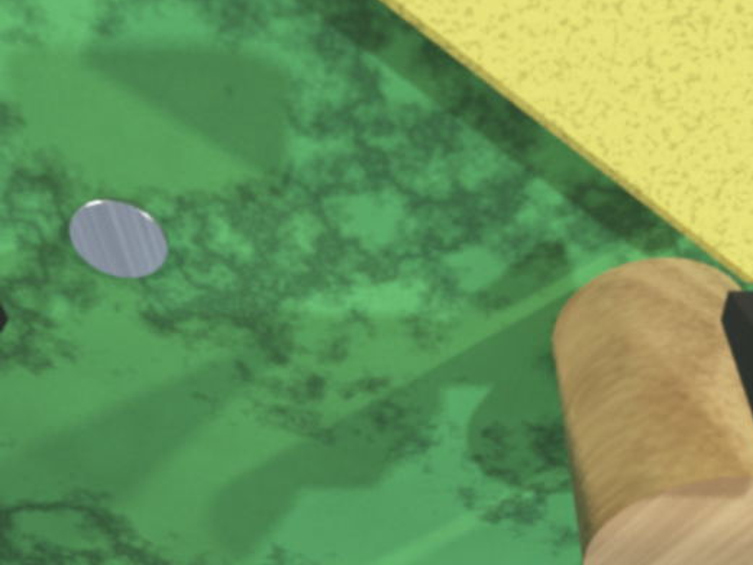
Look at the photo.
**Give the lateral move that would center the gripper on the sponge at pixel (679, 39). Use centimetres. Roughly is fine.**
Best guess: 4 centimetres to the right.

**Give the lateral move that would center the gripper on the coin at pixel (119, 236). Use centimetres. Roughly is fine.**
Best guess: 6 centimetres to the left.

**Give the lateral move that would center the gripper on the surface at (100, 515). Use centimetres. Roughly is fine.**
Best guess: 9 centimetres to the left.

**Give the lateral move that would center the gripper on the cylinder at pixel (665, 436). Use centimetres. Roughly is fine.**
Best guess: 5 centimetres to the right.

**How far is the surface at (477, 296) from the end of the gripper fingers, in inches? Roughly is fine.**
The fingertips are 3 inches from the surface at (477, 296).

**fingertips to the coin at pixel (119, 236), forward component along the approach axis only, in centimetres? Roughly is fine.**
It's 5 centimetres.

